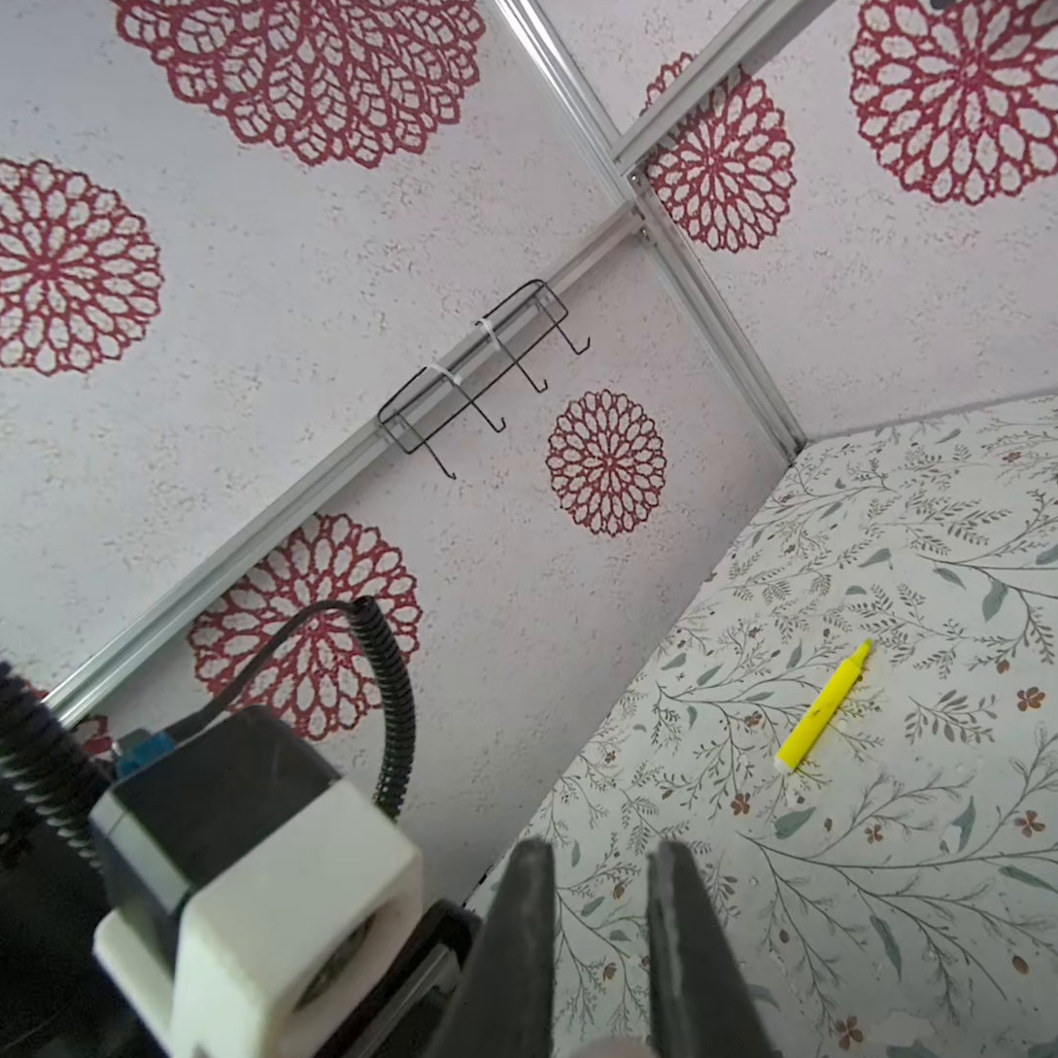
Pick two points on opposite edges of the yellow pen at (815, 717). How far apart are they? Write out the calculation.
True span ≈ 12.1 cm
Edge pixels: (779, 772), (868, 640)
Span in the image = √((868 - 779)² + (772 - 640)²) = 159 px
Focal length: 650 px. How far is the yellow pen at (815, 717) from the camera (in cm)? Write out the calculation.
Distance from the camera = focal length · true span / span in the image = 650 · 12.1 / 159 = 49.5 cm
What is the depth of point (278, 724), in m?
0.12
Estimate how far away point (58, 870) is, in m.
0.15
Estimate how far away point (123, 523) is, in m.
0.57
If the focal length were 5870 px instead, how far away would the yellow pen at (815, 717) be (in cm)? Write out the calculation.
Distance from the camera = focal length · true span / span in the image = 5870 · 12.1 / 159 = 446.7 cm
